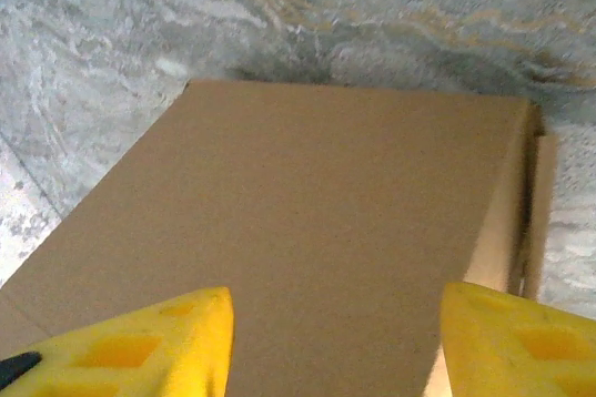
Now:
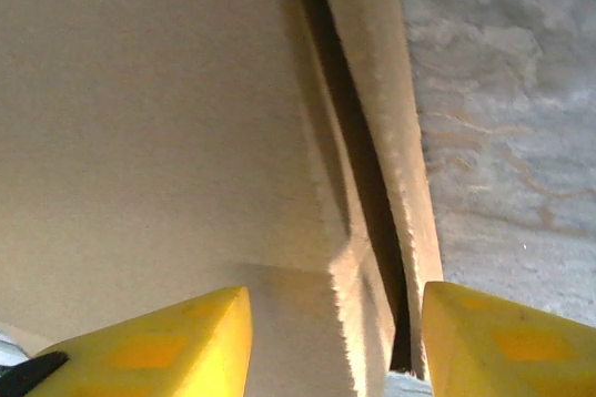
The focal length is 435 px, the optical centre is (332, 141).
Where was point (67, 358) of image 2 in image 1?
on the gripper
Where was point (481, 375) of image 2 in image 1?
on the gripper
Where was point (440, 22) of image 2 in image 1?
out of view
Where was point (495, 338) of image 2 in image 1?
on the gripper
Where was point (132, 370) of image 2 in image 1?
on the gripper
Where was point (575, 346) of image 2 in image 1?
on the gripper
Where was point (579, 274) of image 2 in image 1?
out of view
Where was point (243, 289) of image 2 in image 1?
on the gripper
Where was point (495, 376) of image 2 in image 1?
on the gripper
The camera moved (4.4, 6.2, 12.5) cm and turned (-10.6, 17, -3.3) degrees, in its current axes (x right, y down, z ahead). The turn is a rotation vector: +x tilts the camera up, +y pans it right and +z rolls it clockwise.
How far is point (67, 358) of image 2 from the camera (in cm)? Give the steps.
Match in image 1: it moves with the camera, so can't triangulate
Estimated depth ~ 6.5 cm
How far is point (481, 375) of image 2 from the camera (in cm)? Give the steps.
Match in image 1: it moves with the camera, so can't triangulate
Estimated depth ~ 6.1 cm
